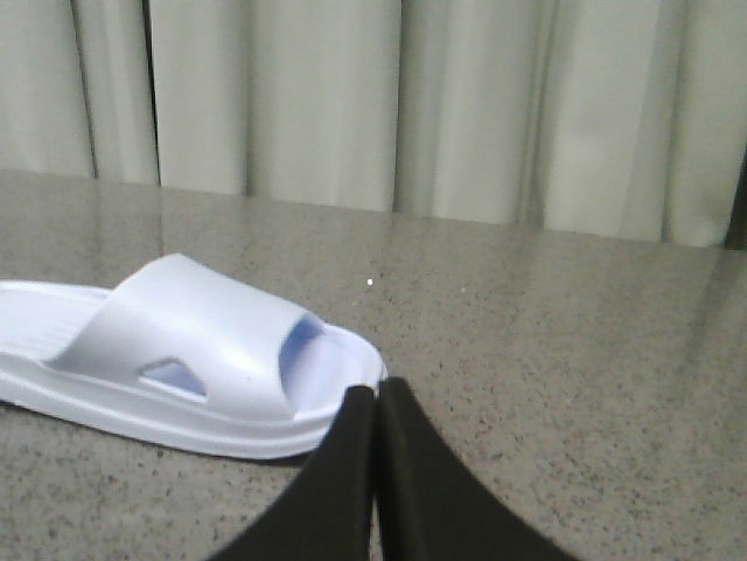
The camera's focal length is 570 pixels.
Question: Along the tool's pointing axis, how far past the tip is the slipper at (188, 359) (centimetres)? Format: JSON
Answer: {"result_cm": 11.9}

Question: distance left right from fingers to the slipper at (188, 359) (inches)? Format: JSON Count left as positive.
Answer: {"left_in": 3.2}

